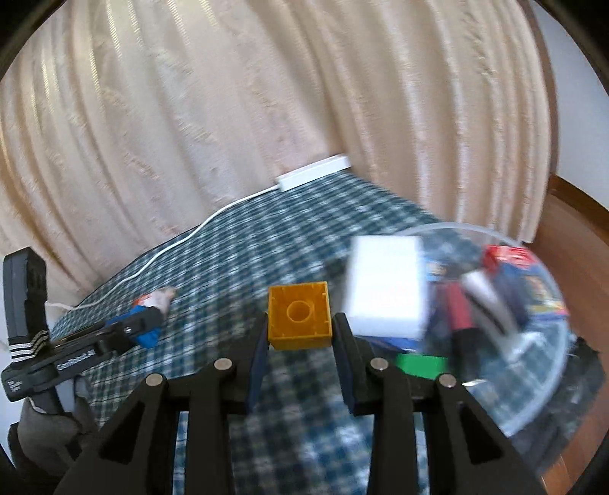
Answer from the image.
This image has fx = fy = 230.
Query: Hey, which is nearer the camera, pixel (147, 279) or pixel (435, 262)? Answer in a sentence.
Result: Pixel (435, 262) is closest.
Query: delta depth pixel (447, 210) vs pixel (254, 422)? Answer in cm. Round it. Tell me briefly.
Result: Approximately 51 centimeters.
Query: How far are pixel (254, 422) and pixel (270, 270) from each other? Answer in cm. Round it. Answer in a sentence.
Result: I get 20 centimeters.
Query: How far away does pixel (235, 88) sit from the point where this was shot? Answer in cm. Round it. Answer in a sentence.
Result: I'd estimate 39 centimeters.
